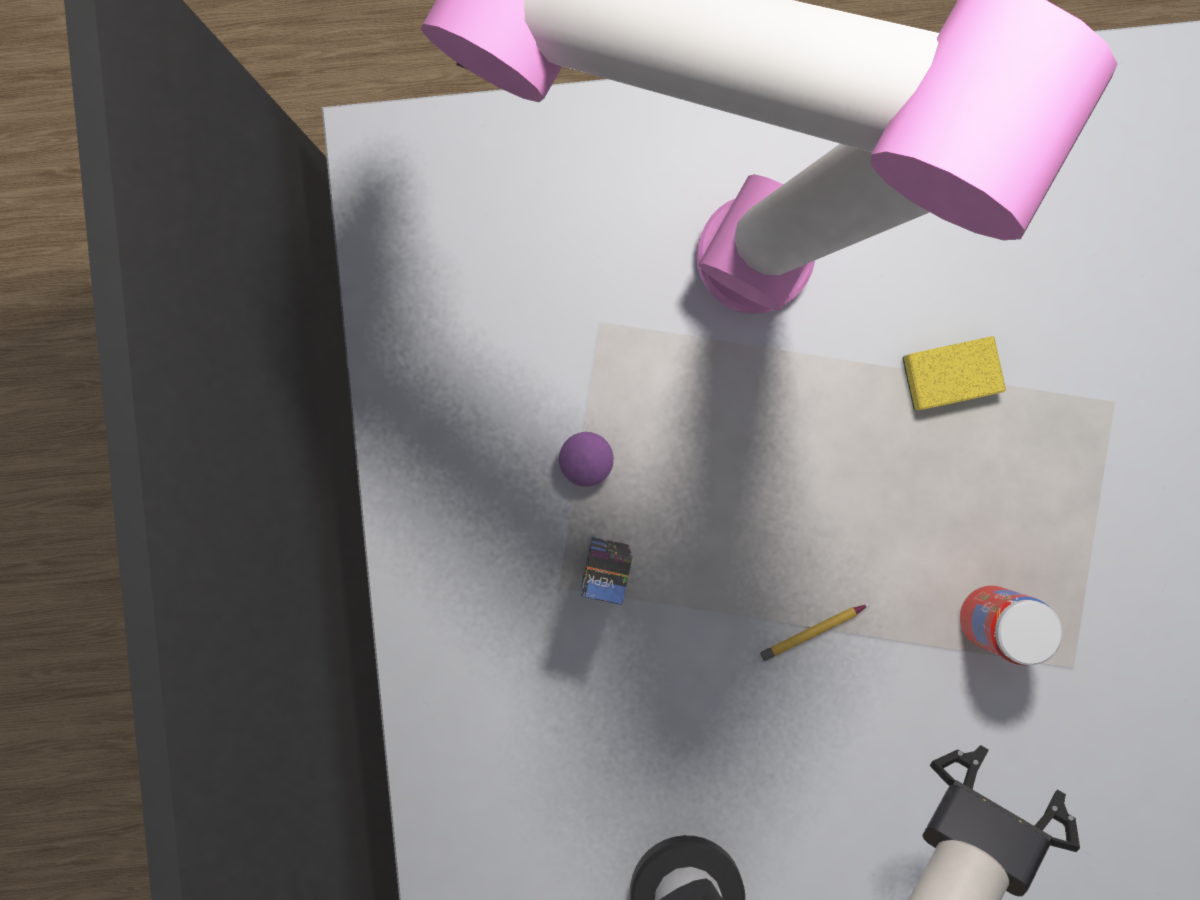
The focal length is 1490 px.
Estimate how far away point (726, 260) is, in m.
1.426
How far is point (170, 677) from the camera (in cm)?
100.4
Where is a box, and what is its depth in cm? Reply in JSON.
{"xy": [606, 571], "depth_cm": 137.5}
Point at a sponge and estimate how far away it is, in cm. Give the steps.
Location: (954, 373)
Edges: (908, 383), (999, 363)
Size in the image = √((999 − 908)² + (383 − 363)²) = 93 px
Real size ≈ 9.5 cm
Distance = focal length × real size / size in the image = 1490 × 9.5 / 93 = 152.2 cm
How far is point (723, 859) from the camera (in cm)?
152.8
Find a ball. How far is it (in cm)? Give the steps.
Location: (586, 459)
Edges: (559, 459), (613, 459)
Size in the image = 613 − 559 = 54 px
Real size ≈ 5.5 cm
Distance = focal length × real size / size in the image = 1490 × 5.5 / 54 = 151.8 cm
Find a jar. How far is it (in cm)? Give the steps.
Location: (1011, 625)
Edges: (996, 654), (1025, 595)
Size in the image = √((1025 − 996)² + (654 − 595)²) = 66 px
Real size ≈ 6.5 cm
Distance = focal length × real size / size in the image = 1490 × 6.5 / 66 = 146.7 cm
